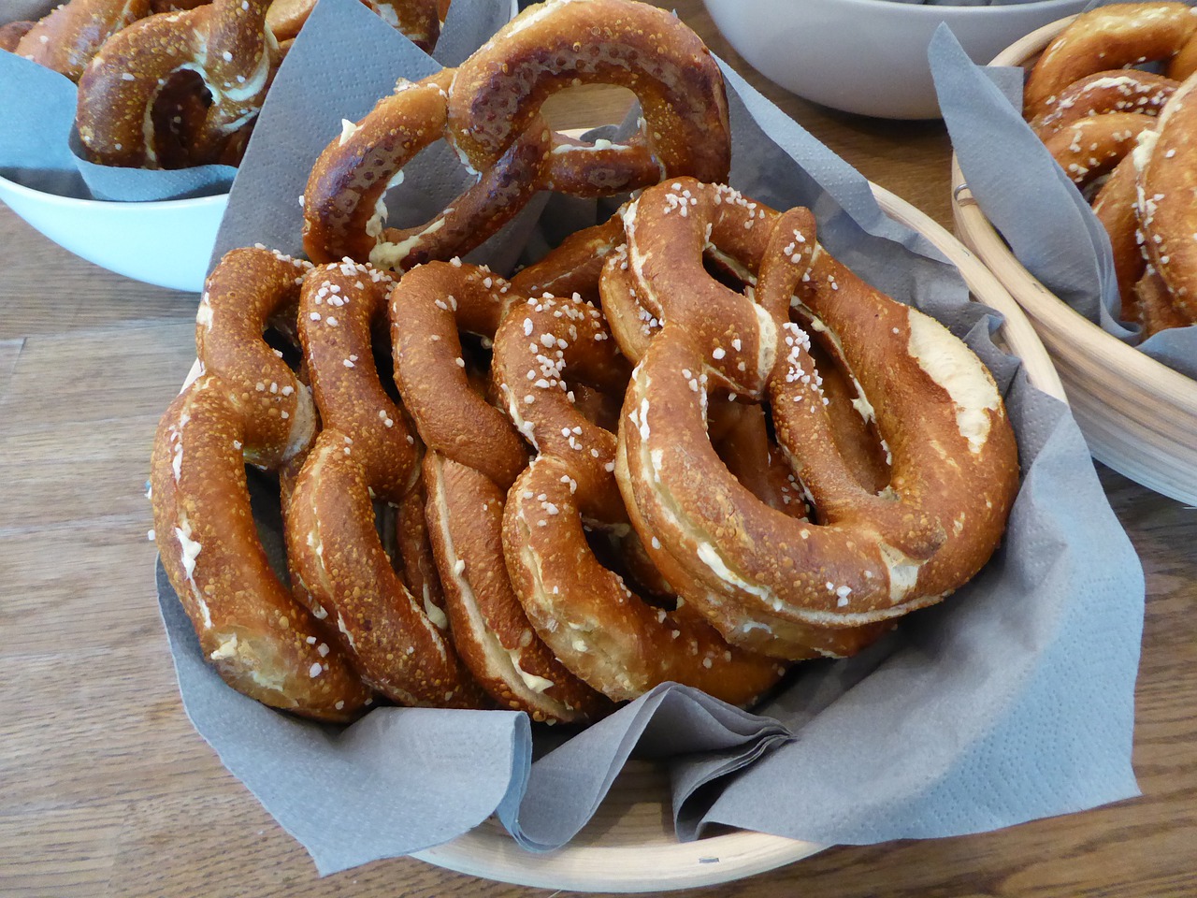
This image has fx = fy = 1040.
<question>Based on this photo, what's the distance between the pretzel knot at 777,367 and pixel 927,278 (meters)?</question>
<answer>0.080</answer>
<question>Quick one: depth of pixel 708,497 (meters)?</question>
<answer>0.278</answer>
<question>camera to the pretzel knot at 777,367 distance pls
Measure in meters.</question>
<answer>0.325</answer>
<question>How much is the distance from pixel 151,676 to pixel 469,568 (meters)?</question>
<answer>0.135</answer>
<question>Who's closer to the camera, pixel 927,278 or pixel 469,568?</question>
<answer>pixel 469,568</answer>
